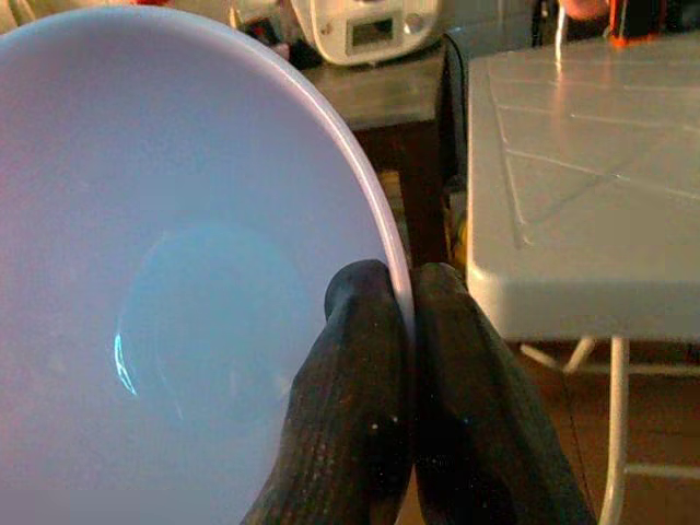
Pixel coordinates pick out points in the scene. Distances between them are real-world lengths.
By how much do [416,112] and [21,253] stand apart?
0.559 metres

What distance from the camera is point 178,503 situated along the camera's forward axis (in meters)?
0.129

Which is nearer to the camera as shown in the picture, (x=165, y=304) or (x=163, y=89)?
(x=163, y=89)

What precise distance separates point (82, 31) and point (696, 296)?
263 millimetres

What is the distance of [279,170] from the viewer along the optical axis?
11.2 cm

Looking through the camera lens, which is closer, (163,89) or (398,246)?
(398,246)

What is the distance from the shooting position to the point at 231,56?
8.9 cm

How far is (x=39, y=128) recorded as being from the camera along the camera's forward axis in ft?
0.388

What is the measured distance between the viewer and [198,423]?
5.31 inches

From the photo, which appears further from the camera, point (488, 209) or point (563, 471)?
point (488, 209)

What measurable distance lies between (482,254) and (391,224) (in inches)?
8.04

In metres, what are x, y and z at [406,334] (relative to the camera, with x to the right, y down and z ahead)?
(0.010, 0.013, 0.075)

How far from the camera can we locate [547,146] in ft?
1.316

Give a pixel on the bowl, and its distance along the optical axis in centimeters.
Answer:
(176, 284), 13.7 centimeters

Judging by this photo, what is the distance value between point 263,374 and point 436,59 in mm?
880

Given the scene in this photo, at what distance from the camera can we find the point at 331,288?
0.087 meters

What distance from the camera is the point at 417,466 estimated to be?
7.2 cm

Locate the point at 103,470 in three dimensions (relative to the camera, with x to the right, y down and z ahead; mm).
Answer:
(-75, 65, 134)
